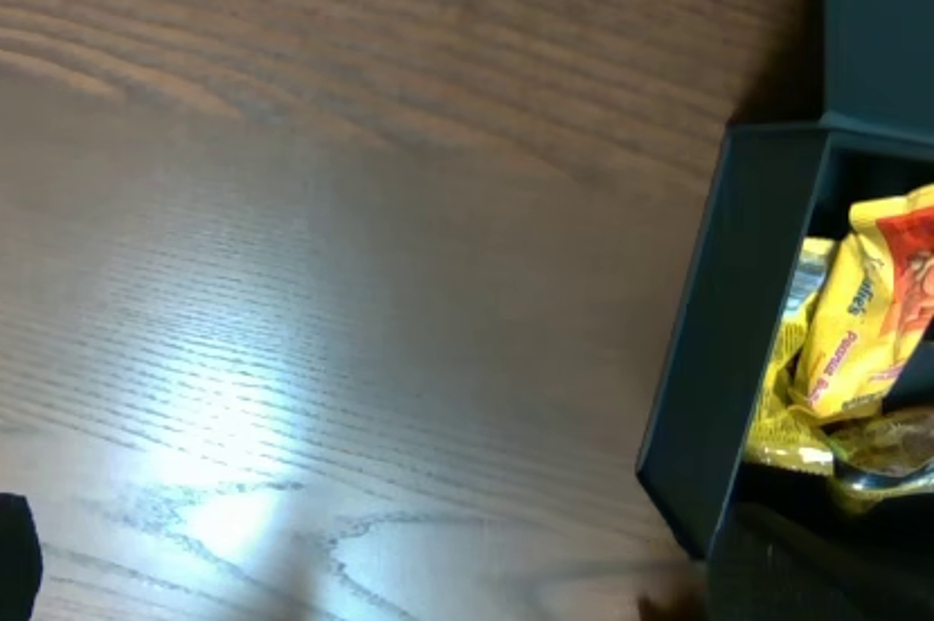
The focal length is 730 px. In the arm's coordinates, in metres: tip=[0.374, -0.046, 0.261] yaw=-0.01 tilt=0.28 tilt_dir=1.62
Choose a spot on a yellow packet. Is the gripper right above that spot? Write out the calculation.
Yellow packet: at (899, 253)
Where the gripper would land: (375, 251)
Error right in the image ~ 0.212 m
Error up in the image ~ 0.011 m
Image right, in the arm's axes = (cos(yaw), sin(yaw)) = (cos(-0.01), sin(-0.01)) = (1.000, -0.010)
Image up, in the arm's axes = (-sin(yaw), cos(yaw)) = (0.010, 1.000)
Move = error right * image right + error up * image up = 0.212 * (1.000, -0.010) + 0.011 * (0.010, 1.000) = (0.212, 0.009) m
Target = tip + move = (0.374, -0.046) + (0.212, 0.009) = (0.586, -0.037) m
Distance to move = sqrt(0.212**2 + 0.009**2) = 0.212 m
Lined up (within 0.02 m)? 0.212 >= 0.02, so no
